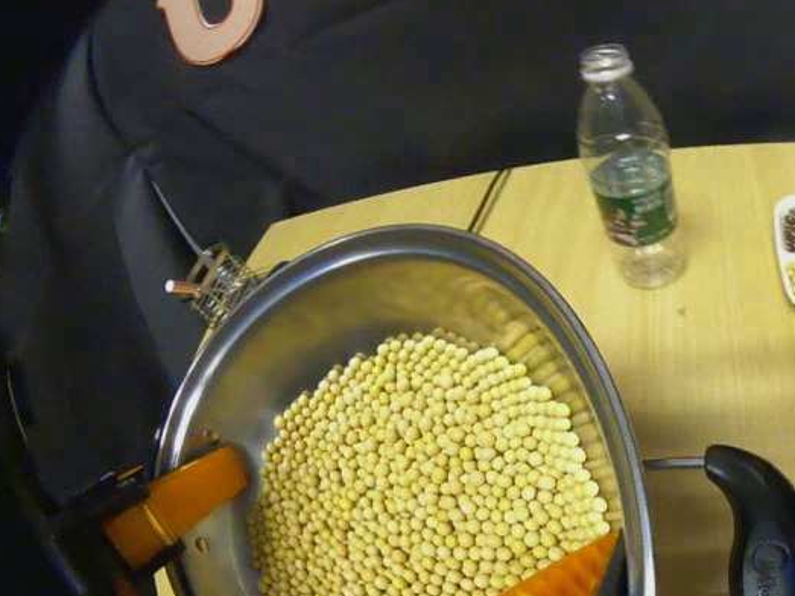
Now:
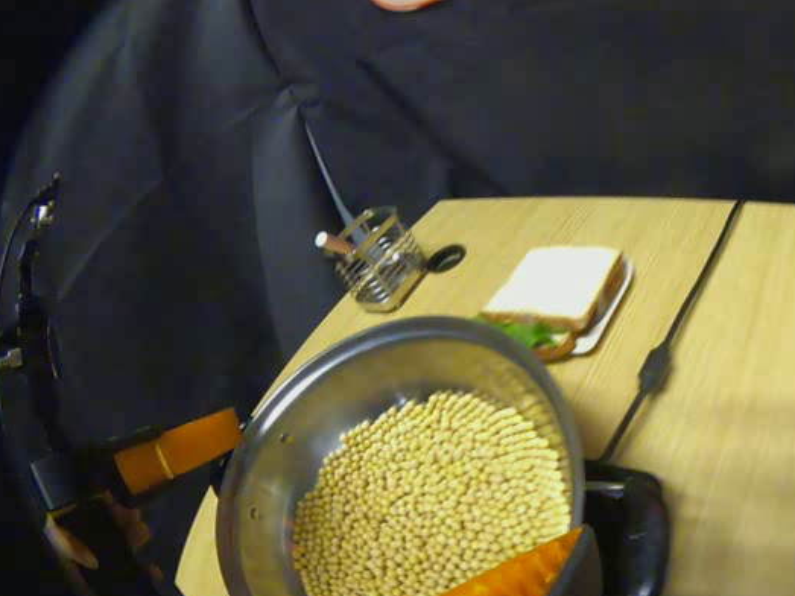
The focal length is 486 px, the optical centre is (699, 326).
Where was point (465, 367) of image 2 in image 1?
[421, 296]
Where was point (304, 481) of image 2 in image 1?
[246, 487]
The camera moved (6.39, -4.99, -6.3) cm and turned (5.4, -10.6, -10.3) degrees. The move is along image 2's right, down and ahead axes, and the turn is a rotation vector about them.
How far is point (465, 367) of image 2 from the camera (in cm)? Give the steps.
Match in image 1: (421, 296)
Lens distortion: too large to triangulate
Depth: about 28.6 cm
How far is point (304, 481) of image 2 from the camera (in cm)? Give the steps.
Match in image 1: (246, 487)
Lens distortion: too large to triangulate
Depth: about 24.4 cm
